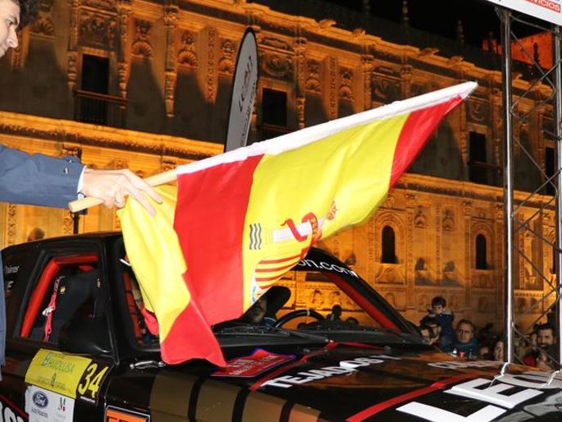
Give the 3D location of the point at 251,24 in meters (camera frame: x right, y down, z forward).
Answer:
(-1.00, -6.58, 26.58)

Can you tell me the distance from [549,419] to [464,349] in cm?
767

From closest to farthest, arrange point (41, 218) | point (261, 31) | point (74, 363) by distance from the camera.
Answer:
1. point (74, 363)
2. point (41, 218)
3. point (261, 31)

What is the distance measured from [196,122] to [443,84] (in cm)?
1192

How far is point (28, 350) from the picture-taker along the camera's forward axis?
4.06 meters

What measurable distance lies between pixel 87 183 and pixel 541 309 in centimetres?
3227

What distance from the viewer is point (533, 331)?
10.6 m

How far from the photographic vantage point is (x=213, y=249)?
2714 millimetres

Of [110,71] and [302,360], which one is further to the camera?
[110,71]

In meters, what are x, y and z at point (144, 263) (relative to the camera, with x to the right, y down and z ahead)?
(-0.47, 0.18, 2.57)

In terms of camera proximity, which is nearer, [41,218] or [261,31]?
[41,218]

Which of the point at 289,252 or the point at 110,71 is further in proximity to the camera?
the point at 110,71

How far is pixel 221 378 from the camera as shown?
2.85 metres

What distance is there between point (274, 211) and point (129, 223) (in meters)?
0.59

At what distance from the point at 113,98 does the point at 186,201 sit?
22262 millimetres

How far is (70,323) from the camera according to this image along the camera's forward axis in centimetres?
376

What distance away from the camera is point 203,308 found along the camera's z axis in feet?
8.74

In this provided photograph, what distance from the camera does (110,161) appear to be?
77.6 ft

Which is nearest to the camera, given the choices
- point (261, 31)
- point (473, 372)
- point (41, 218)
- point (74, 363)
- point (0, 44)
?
point (0, 44)

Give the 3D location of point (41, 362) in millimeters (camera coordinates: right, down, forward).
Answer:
(-1232, 786, 3856)

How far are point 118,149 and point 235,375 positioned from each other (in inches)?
851

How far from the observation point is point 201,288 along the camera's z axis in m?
2.67

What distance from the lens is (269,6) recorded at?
2729cm
